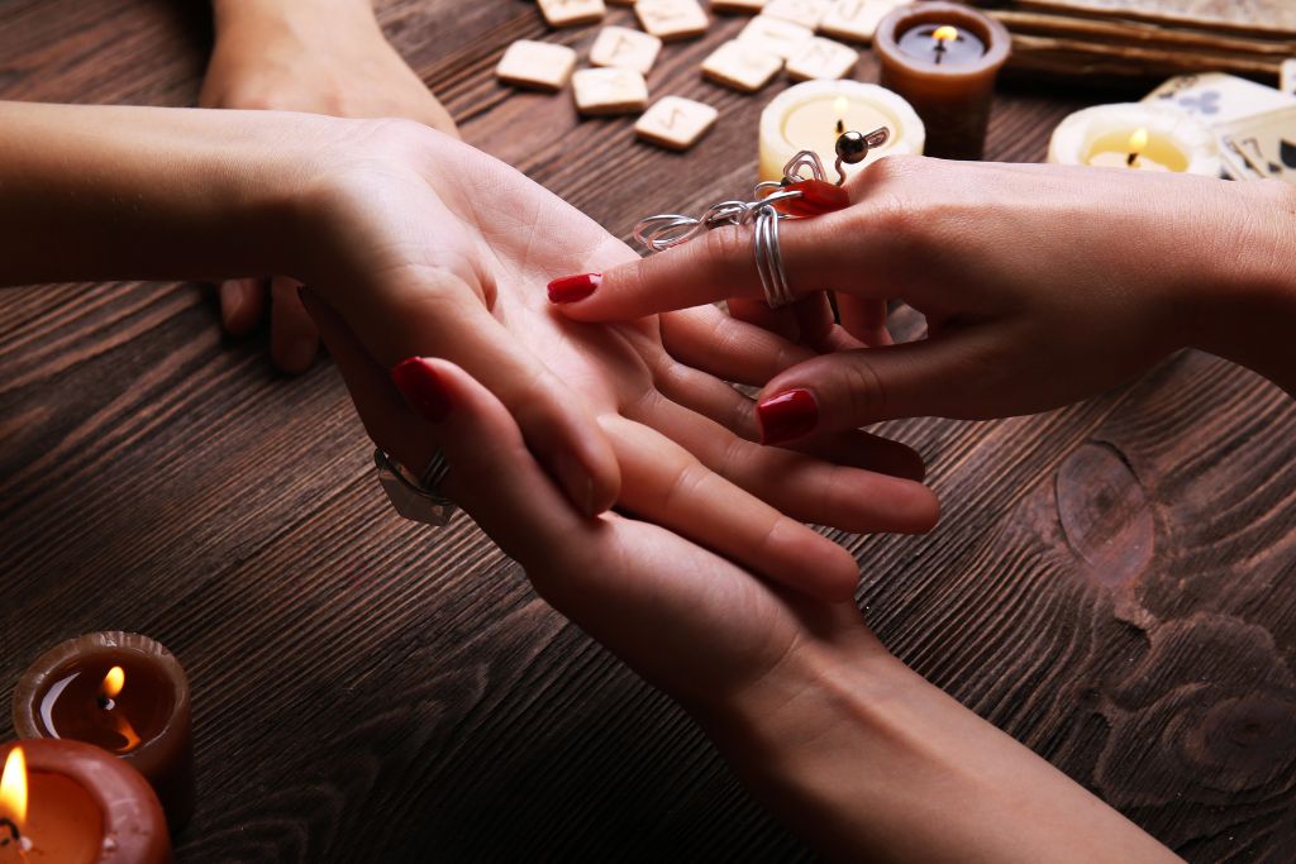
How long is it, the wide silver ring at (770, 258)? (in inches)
1.0 inches.
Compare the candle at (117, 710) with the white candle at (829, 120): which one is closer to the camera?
The candle.
